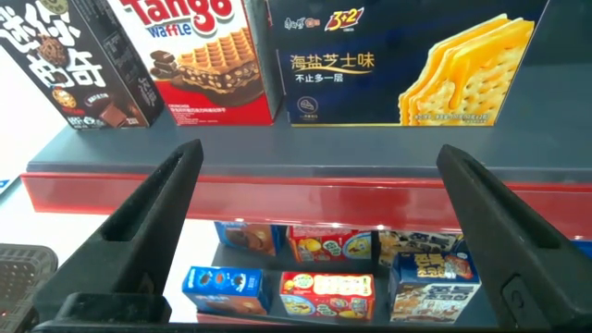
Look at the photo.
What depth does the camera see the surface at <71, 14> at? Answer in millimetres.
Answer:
219 millimetres
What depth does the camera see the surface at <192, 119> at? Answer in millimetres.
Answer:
266 millimetres
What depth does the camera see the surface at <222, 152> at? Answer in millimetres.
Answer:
241 millimetres
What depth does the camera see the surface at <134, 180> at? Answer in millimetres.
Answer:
248 millimetres
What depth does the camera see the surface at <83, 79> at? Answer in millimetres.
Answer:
260 millimetres
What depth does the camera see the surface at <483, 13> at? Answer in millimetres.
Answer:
170 millimetres
